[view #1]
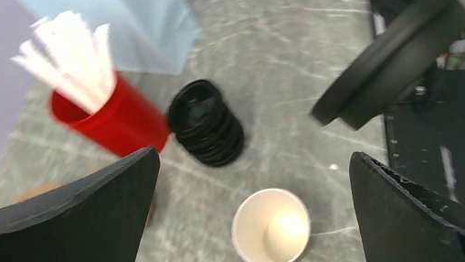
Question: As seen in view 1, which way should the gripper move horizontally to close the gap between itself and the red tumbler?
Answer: left

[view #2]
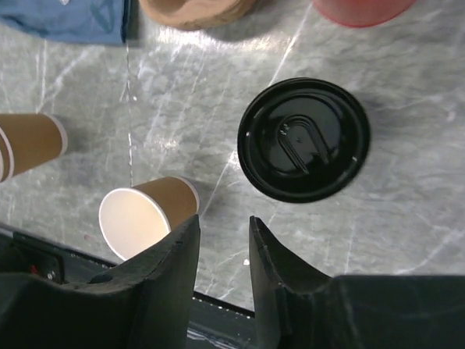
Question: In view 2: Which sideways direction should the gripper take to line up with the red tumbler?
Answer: right

